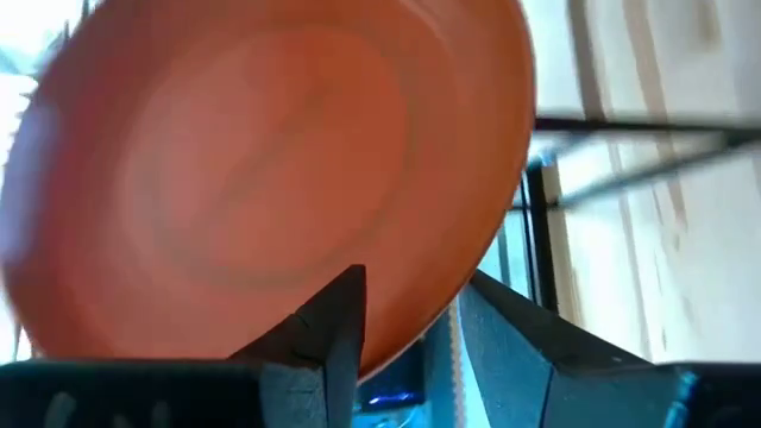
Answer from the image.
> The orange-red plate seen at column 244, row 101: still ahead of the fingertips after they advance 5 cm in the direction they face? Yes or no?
yes
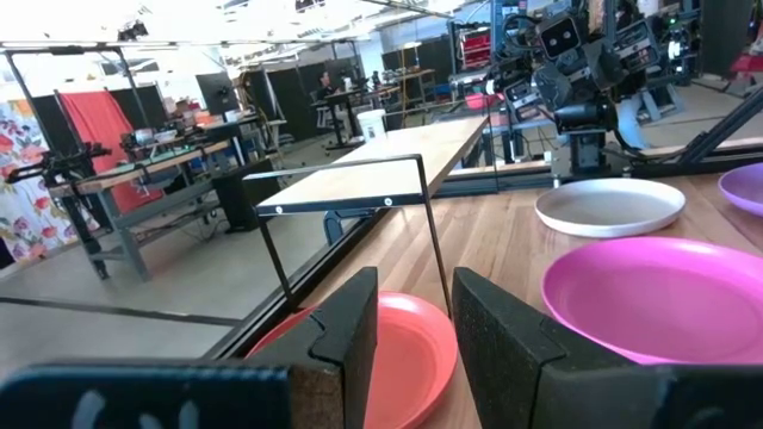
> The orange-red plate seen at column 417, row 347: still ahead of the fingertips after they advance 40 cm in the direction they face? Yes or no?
no
